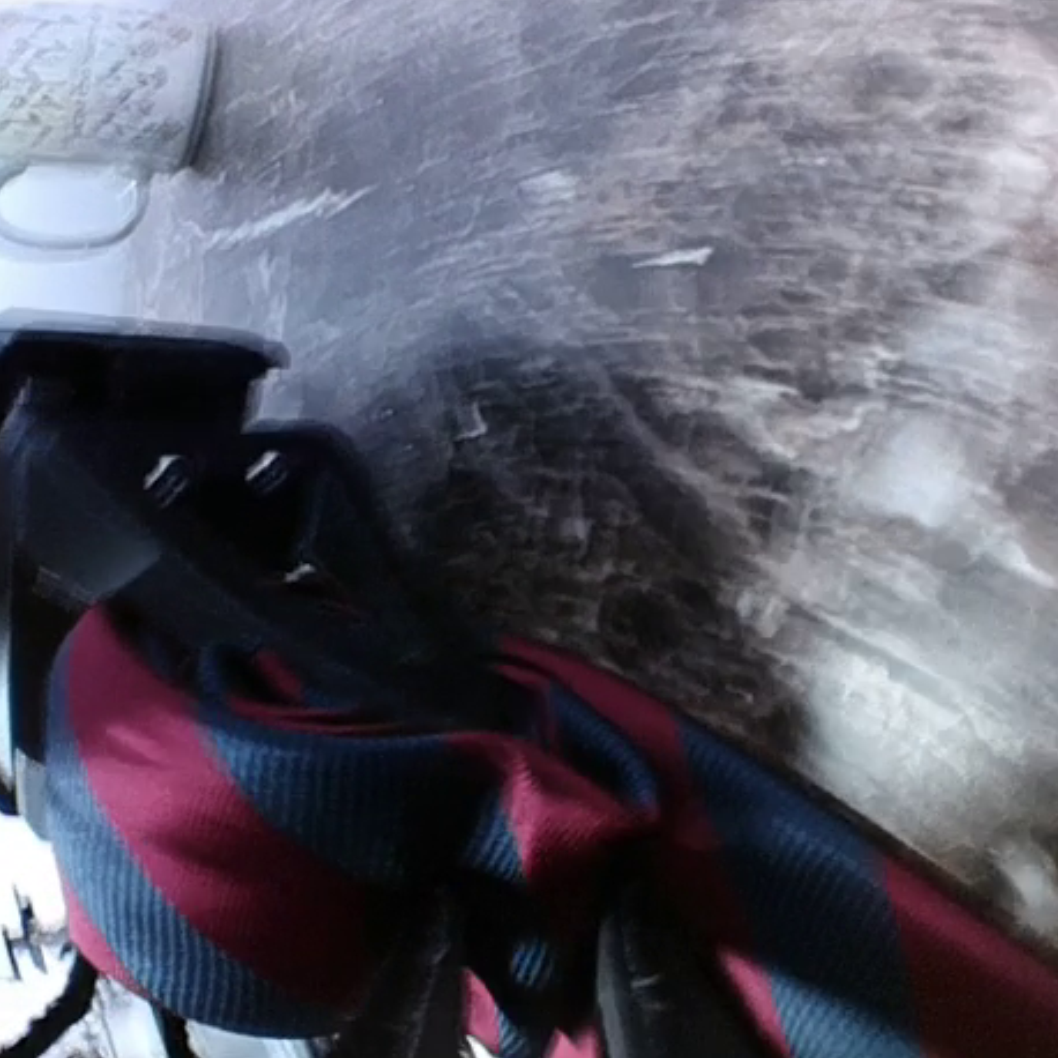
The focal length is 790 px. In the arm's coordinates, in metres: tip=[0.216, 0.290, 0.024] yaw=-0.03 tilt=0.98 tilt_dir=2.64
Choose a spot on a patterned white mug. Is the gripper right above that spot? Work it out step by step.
Patterned white mug: at (75, 84)
Spot straight below the gripper: (531, 920)
Gap right in the image ≈ -0.283 m
Gap up in the image ≈ 0.238 m
Image right, in the arm's axes = (cos(yaw), sin(yaw)) = (cos(-0.03), sin(-0.03)) = (1.000, -0.030)
Image up, in the arm's axes = (-sin(yaw), cos(yaw)) = (0.030, 1.000)
Move = gap right × image right + gap up × image up = -0.283 × (1.000, -0.030) + 0.238 × (0.030, 1.000) = (-0.276, 0.246) m
Goal = tip + move = (0.216, 0.290) + (-0.276, 0.246) = (-0.060, 0.536) m
Length of the move = √((-0.276)² + 0.246²) = 0.370 m
Lined up (within 0.02 m)? 0.370 ≥ 0.02, so no
